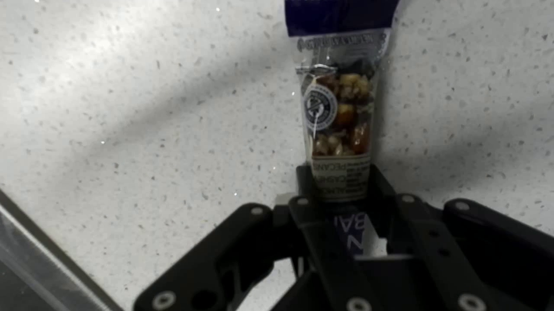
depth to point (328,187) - 150 mm
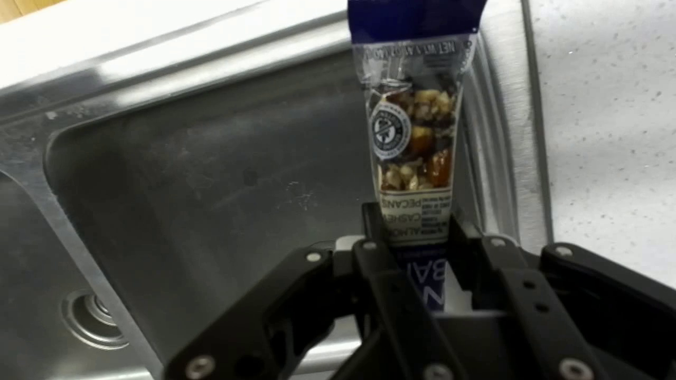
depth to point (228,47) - 272 mm
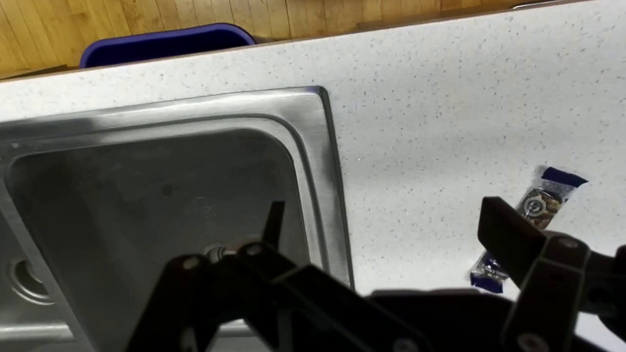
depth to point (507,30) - 316 mm
